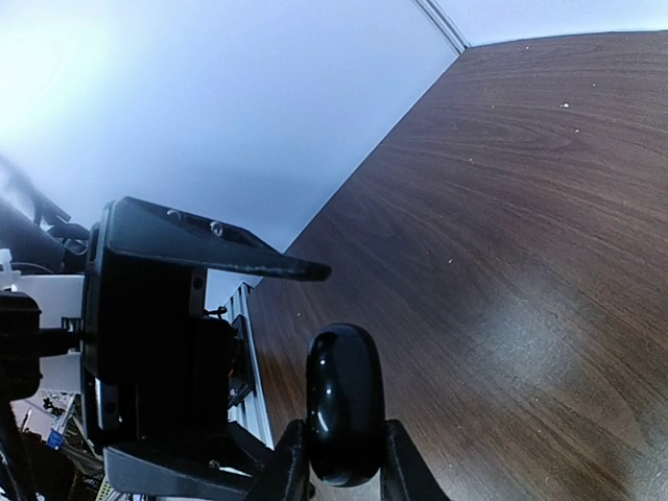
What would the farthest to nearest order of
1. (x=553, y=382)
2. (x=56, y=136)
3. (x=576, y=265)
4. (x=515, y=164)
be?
(x=56, y=136)
(x=515, y=164)
(x=576, y=265)
(x=553, y=382)

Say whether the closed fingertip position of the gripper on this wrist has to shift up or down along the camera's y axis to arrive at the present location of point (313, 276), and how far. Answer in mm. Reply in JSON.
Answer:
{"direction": "up", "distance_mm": 47}

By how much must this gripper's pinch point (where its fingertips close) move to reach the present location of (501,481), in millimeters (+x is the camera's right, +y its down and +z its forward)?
(106, 100, 90)

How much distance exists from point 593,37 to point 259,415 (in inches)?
27.73

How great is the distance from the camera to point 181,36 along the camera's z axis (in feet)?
1.740

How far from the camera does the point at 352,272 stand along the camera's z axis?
0.467 m

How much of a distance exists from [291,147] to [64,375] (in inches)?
24.04

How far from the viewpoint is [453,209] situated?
38.9cm

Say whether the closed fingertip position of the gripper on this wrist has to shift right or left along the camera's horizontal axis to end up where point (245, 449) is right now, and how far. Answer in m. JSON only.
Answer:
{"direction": "left", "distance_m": 0.039}

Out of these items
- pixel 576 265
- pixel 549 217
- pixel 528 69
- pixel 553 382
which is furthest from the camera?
pixel 528 69

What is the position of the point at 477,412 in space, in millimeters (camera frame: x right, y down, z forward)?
(103, 122, 230)

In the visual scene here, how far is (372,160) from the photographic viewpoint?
0.636m

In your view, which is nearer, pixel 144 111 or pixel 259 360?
pixel 259 360

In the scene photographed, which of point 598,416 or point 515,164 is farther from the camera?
point 515,164

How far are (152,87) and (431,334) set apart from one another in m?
0.619

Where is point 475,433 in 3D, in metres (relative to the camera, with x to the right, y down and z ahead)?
(0.099, 0.134, 0.220)

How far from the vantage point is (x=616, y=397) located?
6.28 inches

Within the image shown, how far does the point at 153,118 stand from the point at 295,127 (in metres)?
0.277

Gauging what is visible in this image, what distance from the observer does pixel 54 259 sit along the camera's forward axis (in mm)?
146

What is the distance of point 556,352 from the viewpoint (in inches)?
8.30

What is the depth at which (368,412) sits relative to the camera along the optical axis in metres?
0.079

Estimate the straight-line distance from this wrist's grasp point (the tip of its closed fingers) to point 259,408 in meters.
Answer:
0.388

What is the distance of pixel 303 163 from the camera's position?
68.7 centimetres

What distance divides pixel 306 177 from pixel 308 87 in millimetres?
182

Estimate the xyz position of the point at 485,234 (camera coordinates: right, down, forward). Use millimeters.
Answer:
(145, -14, 329)

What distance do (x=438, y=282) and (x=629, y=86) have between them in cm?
31.4

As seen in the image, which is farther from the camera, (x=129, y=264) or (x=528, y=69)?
(x=528, y=69)
